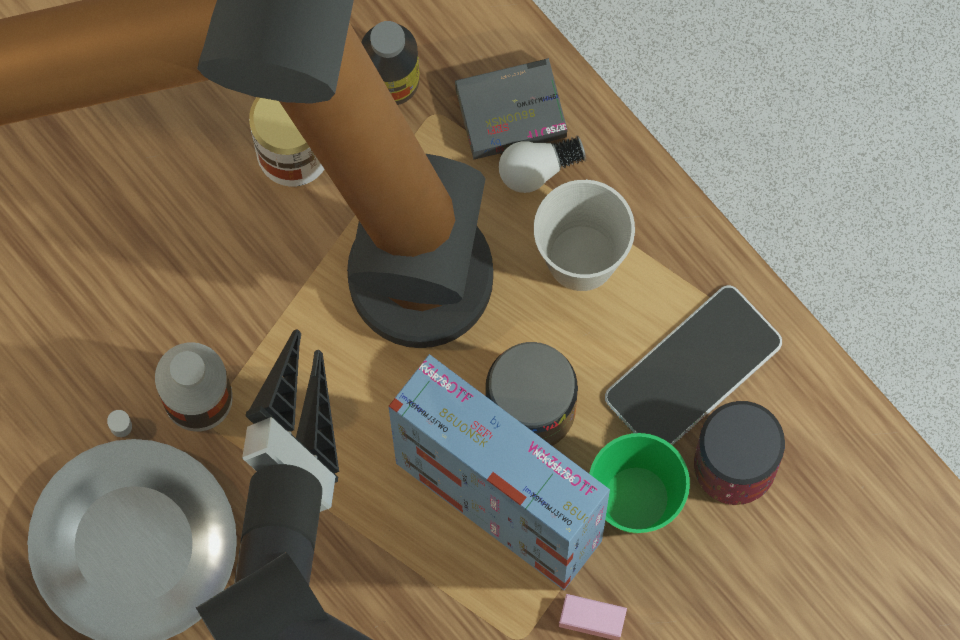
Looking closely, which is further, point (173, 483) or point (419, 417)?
point (173, 483)

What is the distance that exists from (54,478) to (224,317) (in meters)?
0.211

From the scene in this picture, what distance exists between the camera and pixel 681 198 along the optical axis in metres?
3.665

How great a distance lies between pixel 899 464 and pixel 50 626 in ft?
2.513

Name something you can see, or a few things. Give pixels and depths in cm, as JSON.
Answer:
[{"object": "cup", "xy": [583, 233], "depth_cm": 365.4}, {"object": "jar", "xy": [535, 388], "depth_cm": 351.4}]

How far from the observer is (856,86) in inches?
171.91

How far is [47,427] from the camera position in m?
3.622

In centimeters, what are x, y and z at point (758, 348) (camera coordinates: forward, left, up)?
(362.6, -24.9, -2.5)

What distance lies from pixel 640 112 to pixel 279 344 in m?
0.841

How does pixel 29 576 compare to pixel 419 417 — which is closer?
pixel 419 417

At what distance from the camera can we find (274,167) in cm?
360.9

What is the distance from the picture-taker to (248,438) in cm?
318.6

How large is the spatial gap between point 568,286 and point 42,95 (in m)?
0.822

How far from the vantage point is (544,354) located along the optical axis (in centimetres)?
352.0

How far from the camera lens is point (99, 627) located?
3.568m

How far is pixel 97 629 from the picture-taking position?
356.7 centimetres

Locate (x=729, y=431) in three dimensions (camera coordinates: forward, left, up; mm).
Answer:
(3507, -216, -96)
